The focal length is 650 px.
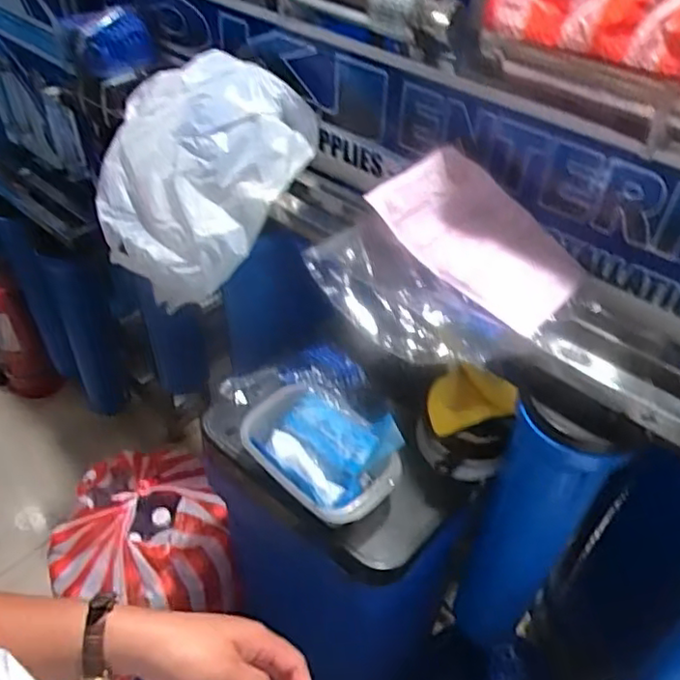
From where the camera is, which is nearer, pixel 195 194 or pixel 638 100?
pixel 638 100

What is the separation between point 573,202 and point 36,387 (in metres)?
1.651

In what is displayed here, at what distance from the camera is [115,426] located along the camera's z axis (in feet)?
6.040

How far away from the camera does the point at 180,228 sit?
31.73 inches

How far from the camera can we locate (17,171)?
144.7 centimetres

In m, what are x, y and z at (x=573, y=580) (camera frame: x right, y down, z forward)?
(0.453, 0.466, 1.272)

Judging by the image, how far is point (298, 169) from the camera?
811mm

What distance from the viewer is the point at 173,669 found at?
1.426 ft

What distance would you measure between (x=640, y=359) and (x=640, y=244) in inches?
4.33

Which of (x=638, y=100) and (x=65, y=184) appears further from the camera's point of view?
(x=65, y=184)

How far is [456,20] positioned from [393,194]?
17.7cm

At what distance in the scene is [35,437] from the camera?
1.886 m

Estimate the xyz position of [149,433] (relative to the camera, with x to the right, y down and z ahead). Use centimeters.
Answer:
(-53.1, 25.9, 182.1)

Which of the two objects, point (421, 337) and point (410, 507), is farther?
point (410, 507)

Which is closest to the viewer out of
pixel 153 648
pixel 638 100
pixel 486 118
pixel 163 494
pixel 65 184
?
pixel 153 648

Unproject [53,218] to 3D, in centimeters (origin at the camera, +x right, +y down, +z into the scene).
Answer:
(-57.2, -24.2, 130.9)

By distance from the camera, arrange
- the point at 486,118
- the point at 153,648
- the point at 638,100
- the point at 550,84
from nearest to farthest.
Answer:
the point at 153,648 → the point at 638,100 → the point at 550,84 → the point at 486,118

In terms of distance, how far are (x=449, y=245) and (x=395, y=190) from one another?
80 mm

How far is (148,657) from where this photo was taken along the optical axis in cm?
43.5

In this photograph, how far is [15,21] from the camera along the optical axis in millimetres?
1243

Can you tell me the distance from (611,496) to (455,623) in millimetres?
346

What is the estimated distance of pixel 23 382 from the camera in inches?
73.22

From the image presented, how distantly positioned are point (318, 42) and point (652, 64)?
40.5 centimetres
